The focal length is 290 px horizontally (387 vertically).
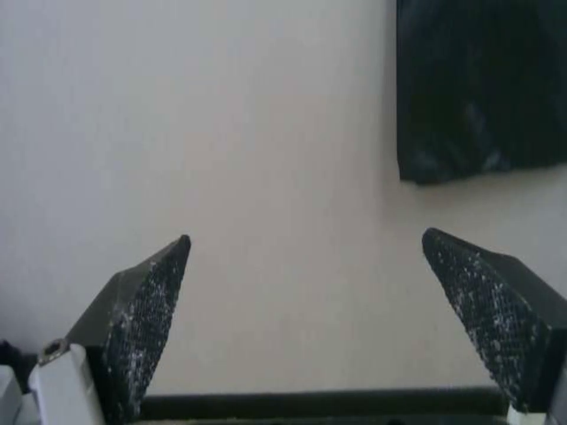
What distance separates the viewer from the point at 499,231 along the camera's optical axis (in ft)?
1.63

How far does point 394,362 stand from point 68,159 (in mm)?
686

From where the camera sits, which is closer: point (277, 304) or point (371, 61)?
point (371, 61)

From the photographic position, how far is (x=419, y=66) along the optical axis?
383 mm

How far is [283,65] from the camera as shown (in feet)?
1.43

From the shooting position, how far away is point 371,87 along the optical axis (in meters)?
0.44

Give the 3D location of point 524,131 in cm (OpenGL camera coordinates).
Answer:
(33.8, 9.0, -40.6)

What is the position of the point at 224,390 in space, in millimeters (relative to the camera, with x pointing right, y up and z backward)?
(-135, -297, -659)

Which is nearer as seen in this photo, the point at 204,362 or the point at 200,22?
the point at 200,22

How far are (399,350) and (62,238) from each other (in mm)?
690

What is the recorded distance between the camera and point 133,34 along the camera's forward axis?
438 millimetres

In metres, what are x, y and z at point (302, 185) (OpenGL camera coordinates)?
(0.031, 0.040, -0.495)

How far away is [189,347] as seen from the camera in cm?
62.7

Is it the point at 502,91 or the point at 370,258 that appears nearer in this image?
the point at 502,91

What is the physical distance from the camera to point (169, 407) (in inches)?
26.86

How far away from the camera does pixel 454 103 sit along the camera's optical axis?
1.286 ft

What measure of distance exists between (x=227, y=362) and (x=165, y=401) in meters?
0.18

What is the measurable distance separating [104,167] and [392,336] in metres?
0.59

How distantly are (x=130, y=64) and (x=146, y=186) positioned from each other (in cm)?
15.4

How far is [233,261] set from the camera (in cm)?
55.1

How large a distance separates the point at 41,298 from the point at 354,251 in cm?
65.9
